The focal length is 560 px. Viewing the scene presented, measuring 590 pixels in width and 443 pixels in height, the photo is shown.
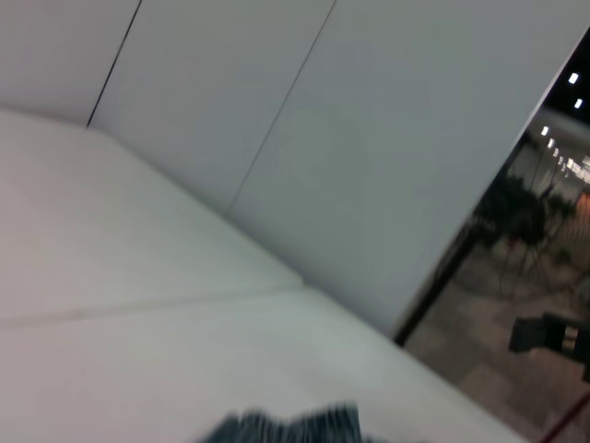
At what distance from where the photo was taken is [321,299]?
3.037ft

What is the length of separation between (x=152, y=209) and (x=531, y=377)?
2.830m

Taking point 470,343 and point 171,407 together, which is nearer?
point 171,407

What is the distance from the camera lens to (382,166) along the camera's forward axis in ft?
3.082

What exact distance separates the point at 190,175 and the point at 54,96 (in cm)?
28.5

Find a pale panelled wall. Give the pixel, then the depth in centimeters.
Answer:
(323, 138), 98.3 centimeters

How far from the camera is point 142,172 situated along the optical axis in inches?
42.16

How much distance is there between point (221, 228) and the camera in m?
1.004

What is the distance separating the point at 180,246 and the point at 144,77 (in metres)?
0.456

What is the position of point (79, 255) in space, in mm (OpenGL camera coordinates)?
(-240, -36, -650)

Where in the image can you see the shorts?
[287, 427]

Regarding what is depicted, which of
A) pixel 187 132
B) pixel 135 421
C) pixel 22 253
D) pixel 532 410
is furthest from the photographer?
pixel 532 410

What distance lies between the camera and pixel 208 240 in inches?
35.81

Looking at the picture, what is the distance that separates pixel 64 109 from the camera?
3.556ft

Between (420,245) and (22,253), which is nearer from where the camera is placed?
(22,253)

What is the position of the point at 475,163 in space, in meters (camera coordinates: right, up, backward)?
(0.291, 0.095, -0.883)

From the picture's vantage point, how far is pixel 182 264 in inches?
30.39

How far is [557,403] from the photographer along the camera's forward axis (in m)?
3.004

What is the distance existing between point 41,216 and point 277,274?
0.380 m
